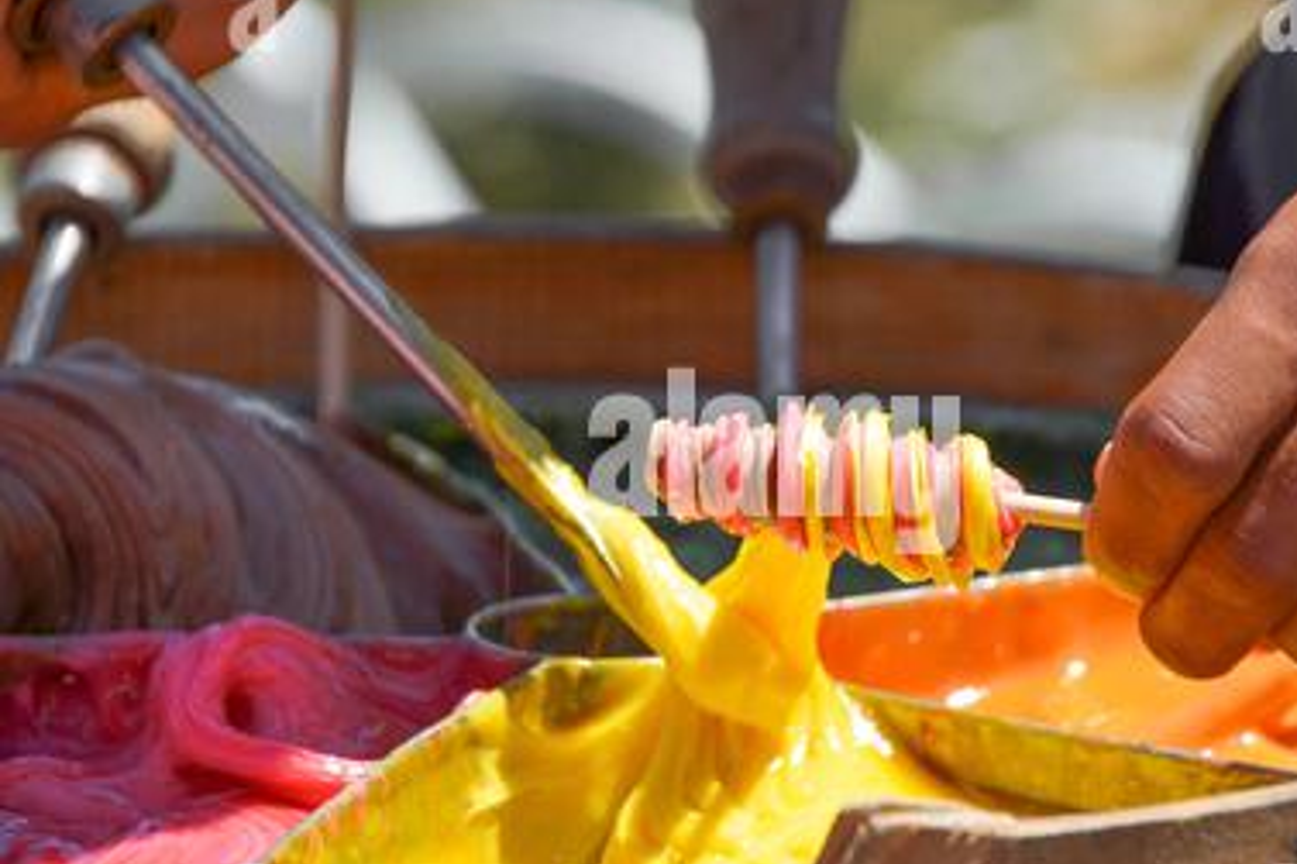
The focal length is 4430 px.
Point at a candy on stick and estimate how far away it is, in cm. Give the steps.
Position in the image: (844, 490)
Opposite edges: (651, 456), (1026, 521)
Size in the image = sqrt((1026 - 651)^2 + (521 - 456)^2) = 381 px
Physical size: about 7.5 cm
Distance from the camera = focal length * physical size / size in the image = 4430 * 7.5 / 381 = 87.2 cm
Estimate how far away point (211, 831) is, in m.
0.934
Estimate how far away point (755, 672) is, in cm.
94.7
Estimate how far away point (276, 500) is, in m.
1.072
